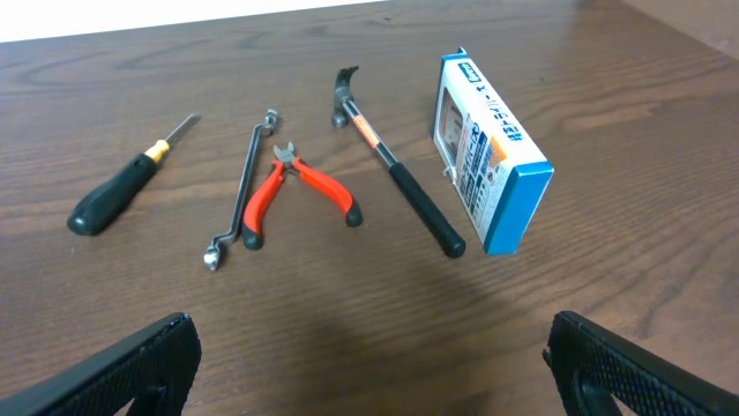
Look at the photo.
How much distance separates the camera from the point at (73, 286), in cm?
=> 23.7 centimeters
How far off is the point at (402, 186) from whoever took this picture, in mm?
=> 283 millimeters
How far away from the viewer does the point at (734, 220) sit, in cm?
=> 27.1 centimeters
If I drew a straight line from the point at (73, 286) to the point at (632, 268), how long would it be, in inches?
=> 14.3 inches
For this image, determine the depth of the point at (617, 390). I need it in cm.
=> 7.1 centimeters
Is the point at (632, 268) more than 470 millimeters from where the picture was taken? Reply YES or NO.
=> NO
